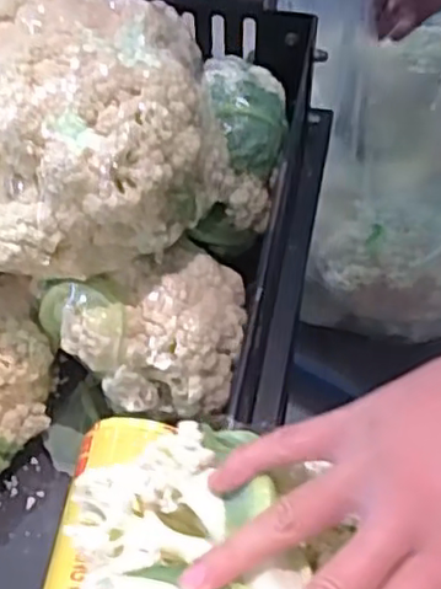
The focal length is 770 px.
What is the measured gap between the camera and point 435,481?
27.9 centimetres

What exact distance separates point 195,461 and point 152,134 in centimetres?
20.8

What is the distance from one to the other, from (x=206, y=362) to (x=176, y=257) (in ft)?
0.273

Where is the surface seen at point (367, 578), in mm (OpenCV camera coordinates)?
(53, 101, 267)

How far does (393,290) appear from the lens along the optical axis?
3.491 ft

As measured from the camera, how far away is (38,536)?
0.565 m

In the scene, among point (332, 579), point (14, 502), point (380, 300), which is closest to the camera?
point (332, 579)

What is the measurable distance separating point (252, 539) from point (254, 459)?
0.110ft

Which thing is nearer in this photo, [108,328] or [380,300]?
[108,328]

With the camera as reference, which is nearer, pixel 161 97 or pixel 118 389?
pixel 161 97

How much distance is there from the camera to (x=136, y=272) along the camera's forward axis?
0.543m

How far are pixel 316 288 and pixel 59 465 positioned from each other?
0.641 meters

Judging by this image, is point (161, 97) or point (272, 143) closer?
point (161, 97)

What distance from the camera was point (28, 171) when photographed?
0.461m

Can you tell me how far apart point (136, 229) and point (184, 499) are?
217 mm

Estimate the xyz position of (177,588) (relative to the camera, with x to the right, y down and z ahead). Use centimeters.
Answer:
(-1.7, 11.6, 29.5)

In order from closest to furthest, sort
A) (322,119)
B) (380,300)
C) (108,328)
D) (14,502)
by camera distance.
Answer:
1. (108,328)
2. (14,502)
3. (322,119)
4. (380,300)

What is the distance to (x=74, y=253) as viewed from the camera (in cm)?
48.7

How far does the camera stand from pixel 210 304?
56.2cm

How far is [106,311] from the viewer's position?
52.3 centimetres

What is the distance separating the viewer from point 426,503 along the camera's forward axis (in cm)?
27.3

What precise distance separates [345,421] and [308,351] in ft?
3.450

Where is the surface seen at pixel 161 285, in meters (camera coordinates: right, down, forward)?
(-0.041, -0.005, 0.535)
